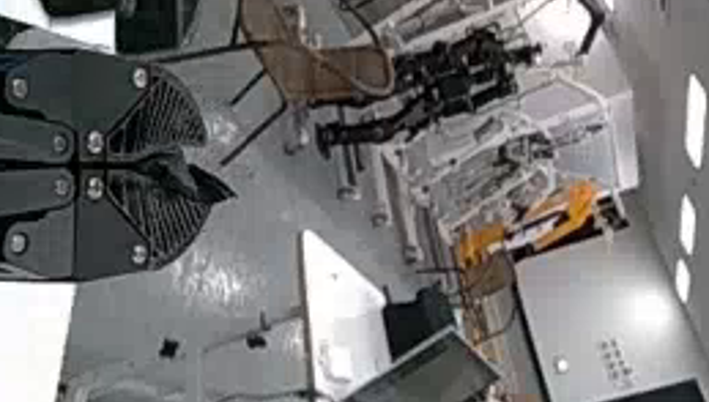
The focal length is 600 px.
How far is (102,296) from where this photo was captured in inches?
66.49

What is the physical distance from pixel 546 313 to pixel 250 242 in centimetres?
666.4

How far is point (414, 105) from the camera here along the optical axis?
3403 millimetres

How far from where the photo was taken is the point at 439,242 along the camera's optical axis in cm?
564.2

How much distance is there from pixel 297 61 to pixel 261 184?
2.533 feet

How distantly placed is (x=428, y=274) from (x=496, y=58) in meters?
2.17

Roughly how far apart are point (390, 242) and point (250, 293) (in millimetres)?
1980

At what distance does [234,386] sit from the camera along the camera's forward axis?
2103 millimetres

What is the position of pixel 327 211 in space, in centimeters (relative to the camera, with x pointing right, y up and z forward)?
(-14.4, -5.6, 332.6)

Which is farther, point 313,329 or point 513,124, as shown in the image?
point 513,124

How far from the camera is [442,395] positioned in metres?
1.18

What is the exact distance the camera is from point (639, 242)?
8.03m

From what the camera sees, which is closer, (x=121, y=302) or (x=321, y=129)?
(x=121, y=302)

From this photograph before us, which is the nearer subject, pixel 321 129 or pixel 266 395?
pixel 266 395

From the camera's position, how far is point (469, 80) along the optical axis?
322.4cm

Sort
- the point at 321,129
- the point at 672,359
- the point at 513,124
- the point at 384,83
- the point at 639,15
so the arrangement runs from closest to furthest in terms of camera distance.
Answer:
the point at 384,83 < the point at 321,129 < the point at 513,124 < the point at 639,15 < the point at 672,359

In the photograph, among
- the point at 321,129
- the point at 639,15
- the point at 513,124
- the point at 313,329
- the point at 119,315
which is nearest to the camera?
the point at 313,329

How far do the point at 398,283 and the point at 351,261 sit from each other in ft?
2.56

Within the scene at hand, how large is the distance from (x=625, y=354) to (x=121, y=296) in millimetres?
7617

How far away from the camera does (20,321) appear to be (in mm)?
455

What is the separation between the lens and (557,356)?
807.1 centimetres

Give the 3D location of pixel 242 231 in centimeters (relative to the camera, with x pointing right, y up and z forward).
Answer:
(-44.6, -11.7, 245.1)

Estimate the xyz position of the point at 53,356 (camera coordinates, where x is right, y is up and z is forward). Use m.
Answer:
(-0.226, -0.117, 0.472)
